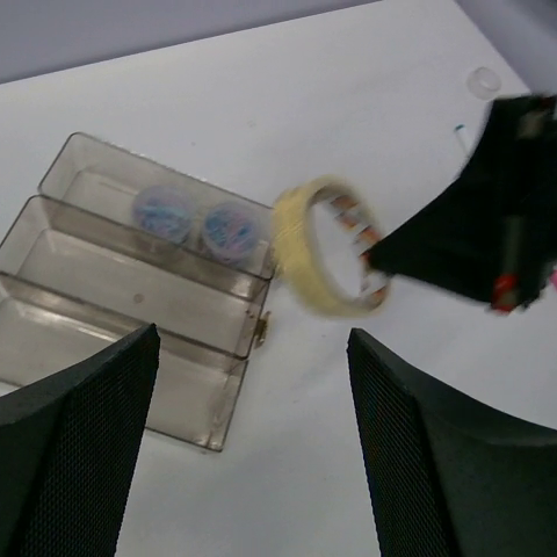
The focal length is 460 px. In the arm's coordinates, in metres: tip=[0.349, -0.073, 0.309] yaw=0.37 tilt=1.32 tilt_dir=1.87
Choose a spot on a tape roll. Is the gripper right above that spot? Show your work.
Tape roll: pixel (299, 261)
Where the gripper would land: (175, 431)
Error right in the image ~ 0.032 m
Error up in the image ~ 0.053 m
Image right, in the arm's axes = (cos(yaw), sin(yaw)) = (cos(0.37), sin(0.37)) = (0.932, 0.362)
Image up, in the arm's axes = (-sin(yaw), cos(yaw)) = (-0.362, 0.932)
Move = error right * image right + error up * image up = 0.032 * (0.932, 0.362) + 0.053 * (-0.362, 0.932) = (0.011, 0.061) m
Target = tip + move = (0.349, -0.073) + (0.011, 0.061) = (0.360, -0.012) m
Length of the move = sqrt(0.011**2 + 0.061**2) = 0.062 m
Lined up (within 0.02 m)? 0.062 >= 0.02, so no
